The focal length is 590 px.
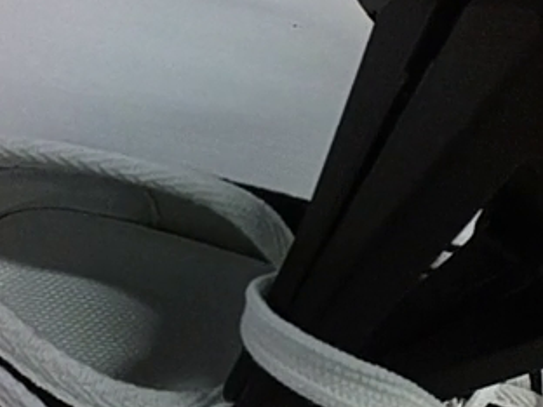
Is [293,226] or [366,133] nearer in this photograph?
[366,133]

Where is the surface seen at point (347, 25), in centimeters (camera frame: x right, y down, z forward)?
(3.4, -8.1, 26.1)

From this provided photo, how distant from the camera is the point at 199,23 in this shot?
23.7 centimetres

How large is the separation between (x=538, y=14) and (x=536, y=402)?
110 millimetres

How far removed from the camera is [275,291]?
0.312 ft

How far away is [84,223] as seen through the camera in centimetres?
14.0

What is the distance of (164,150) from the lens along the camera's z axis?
0.204 m

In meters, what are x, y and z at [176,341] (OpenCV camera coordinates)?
(-0.023, 0.033, 0.139)

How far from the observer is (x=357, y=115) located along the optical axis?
0.095 m

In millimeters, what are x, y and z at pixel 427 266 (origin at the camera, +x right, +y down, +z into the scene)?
(22, 9, 82)

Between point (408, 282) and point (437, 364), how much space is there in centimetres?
2.2

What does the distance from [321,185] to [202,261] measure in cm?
5.8

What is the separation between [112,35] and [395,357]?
177mm

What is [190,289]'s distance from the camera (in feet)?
0.469

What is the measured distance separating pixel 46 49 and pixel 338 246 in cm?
17.1

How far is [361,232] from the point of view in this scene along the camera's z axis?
0.273 ft

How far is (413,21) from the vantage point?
3.62 inches

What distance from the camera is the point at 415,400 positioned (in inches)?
3.25

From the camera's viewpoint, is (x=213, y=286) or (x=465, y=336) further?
(x=213, y=286)

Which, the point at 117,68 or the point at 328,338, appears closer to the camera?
the point at 328,338

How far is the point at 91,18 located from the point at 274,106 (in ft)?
0.273

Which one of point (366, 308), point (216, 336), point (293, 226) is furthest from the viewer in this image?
point (216, 336)

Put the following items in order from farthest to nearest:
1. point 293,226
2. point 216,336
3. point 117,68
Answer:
point 117,68
point 216,336
point 293,226
